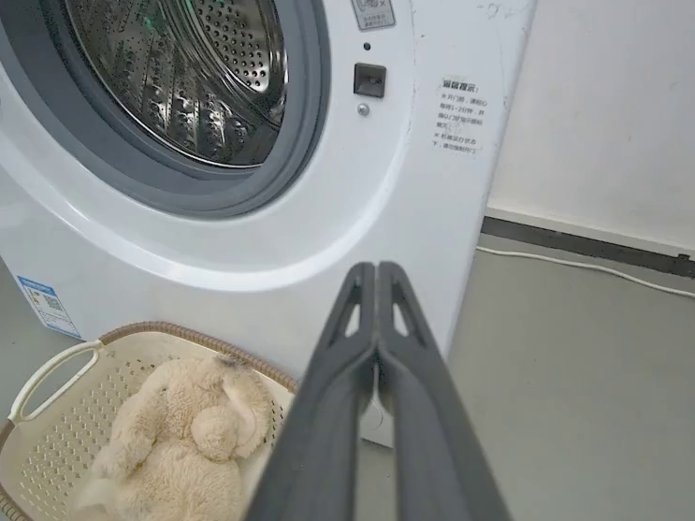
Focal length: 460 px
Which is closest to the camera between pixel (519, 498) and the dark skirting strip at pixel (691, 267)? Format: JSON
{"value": "pixel (519, 498)"}
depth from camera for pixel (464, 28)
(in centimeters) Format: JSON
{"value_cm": 26}
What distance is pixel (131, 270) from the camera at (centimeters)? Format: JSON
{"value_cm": 54}
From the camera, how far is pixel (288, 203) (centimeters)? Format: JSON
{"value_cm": 42}
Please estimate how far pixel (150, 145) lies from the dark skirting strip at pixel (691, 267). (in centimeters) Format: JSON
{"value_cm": 94}
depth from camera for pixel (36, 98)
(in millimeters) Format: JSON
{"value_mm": 447}
